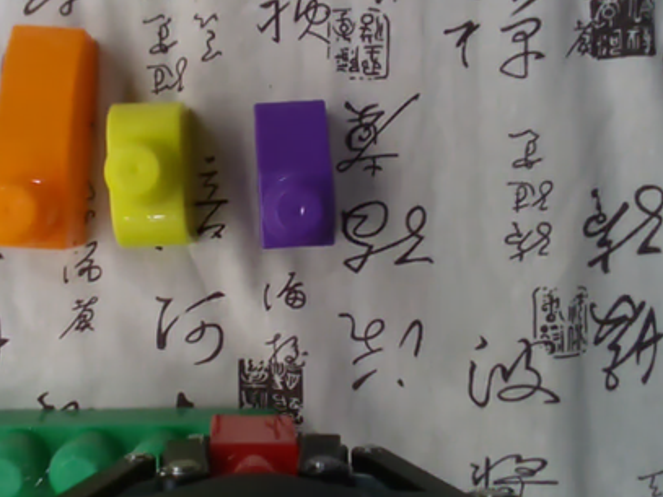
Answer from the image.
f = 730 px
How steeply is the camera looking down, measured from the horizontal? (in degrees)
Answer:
84
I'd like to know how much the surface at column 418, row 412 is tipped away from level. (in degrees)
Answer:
0
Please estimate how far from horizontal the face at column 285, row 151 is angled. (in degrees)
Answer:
27
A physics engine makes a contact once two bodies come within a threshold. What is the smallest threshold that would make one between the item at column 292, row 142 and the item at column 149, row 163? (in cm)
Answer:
2.7
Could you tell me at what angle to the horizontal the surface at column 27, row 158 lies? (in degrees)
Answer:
11
